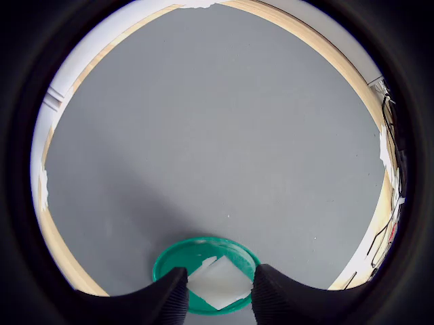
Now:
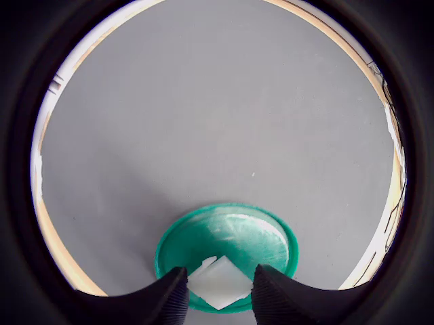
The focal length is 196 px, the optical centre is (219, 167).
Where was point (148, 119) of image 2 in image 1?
[148, 162]
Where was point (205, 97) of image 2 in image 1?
[196, 146]
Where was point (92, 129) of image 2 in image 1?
[98, 162]
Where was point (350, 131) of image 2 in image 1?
[331, 170]
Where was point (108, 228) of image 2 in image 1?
[116, 245]
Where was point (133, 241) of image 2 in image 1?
[137, 256]
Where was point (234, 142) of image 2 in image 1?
[218, 187]
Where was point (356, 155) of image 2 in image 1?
[334, 192]
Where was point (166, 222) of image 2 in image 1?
[163, 244]
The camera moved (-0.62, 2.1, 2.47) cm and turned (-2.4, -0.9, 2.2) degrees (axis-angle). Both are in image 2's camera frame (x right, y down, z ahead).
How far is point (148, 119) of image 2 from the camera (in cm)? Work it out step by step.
In image 1: (148, 162)
Lens distortion: too large to triangulate
Depth ≈ 10.1 cm
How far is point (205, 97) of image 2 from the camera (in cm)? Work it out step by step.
In image 1: (196, 146)
Lens distortion: too large to triangulate
Depth ≈ 10.3 cm
